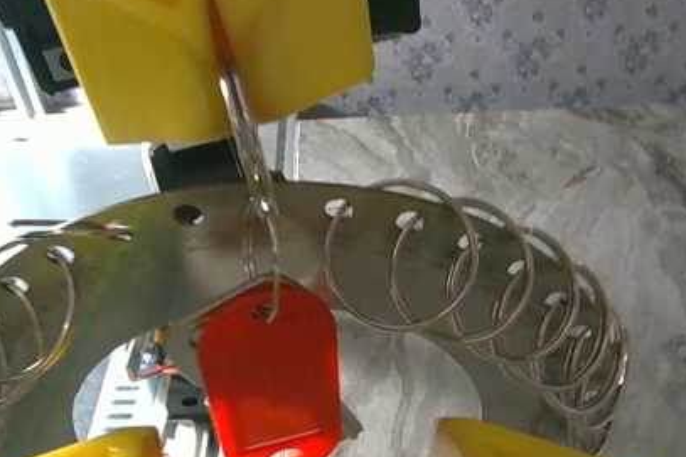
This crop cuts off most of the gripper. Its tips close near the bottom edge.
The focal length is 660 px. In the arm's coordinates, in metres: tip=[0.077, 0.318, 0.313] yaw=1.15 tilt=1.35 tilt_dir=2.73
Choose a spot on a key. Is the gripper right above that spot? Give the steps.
Key: at (273, 373)
Going straight down, the gripper lands: below the picture
Offset right in the picture ~ -0.005 m
Offset up in the picture ~ 0.029 m
Picture right, in the arm's axes = (cos(yaw), sin(yaw)) = (cos(1.15), sin(1.15)) = (0.408, 0.913)
Picture up, in the arm's axes = (-sin(yaw), cos(yaw)) = (-0.913, 0.408)
Move = offset right * picture right + offset up * picture up = -0.005 * (0.408, 0.913) + 0.029 * (-0.913, 0.408) = (-0.029, 0.007) m
Goal = tip + move = (0.077, 0.318) + (-0.029, 0.007) = (0.048, 0.325) m
Length of the move = sqrt((-0.029)**2 + 0.007**2) = 0.030 m
Lined up (within 0.02 m)? 0.030 >= 0.02, so no
